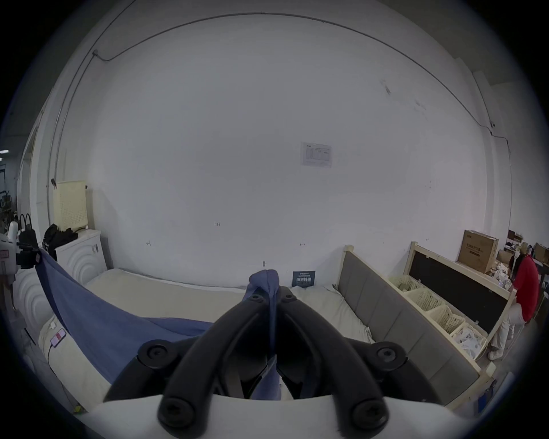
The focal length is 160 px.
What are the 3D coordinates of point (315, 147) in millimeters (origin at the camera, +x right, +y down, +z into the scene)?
(283, -496, 1029)

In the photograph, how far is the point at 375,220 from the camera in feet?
3.788

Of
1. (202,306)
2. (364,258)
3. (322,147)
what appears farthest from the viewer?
(364,258)

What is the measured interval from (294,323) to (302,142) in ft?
3.692

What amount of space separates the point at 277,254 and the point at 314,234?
0.297 metres

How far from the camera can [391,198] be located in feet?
3.714

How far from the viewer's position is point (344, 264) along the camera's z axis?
1.083m

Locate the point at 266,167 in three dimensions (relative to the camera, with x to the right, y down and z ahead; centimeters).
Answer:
(-5.2, -34.8, 103.6)

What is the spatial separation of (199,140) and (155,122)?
481 mm

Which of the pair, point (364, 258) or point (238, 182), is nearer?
point (238, 182)

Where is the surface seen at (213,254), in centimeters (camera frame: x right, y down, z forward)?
(-44.3, 25.1, 111.5)

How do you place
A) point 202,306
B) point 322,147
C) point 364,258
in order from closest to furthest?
point 202,306, point 322,147, point 364,258

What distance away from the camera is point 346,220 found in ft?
3.728

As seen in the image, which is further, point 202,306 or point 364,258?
point 364,258

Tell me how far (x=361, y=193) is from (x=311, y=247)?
559 mm

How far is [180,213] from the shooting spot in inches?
41.37

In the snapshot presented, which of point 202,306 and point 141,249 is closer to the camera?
point 202,306

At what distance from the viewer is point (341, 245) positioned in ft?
3.837

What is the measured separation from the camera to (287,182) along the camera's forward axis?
1.063 metres

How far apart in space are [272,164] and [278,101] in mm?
477

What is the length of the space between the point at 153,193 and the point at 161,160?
0.257 meters

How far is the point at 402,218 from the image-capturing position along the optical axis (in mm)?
1173

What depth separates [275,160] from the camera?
1.031 meters
